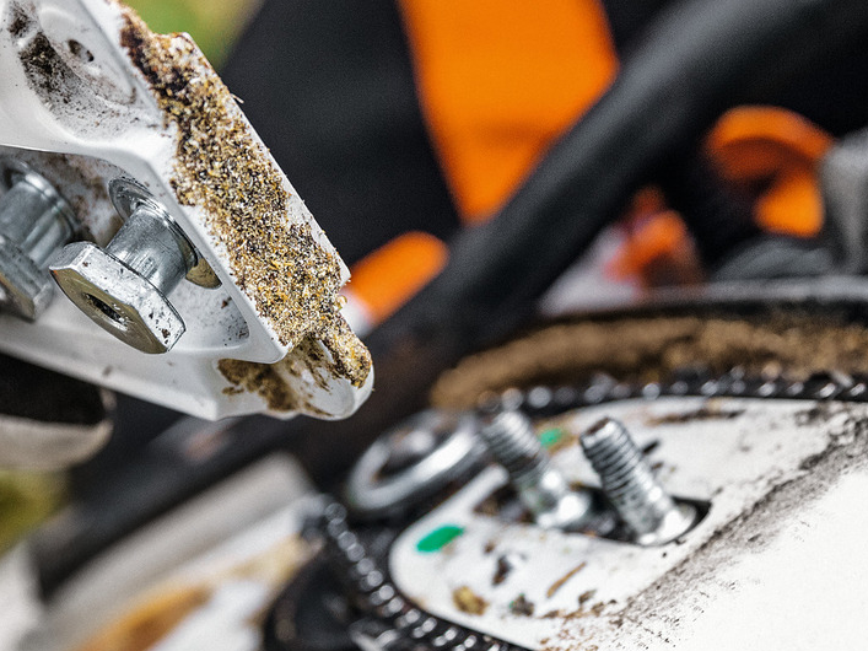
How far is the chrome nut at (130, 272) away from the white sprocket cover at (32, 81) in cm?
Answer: 3.2
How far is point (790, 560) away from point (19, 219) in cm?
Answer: 13.3
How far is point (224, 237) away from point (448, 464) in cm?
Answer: 8.6
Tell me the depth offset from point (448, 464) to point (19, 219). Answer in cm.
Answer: -5.1
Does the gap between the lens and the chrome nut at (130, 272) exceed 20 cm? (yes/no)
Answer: Yes
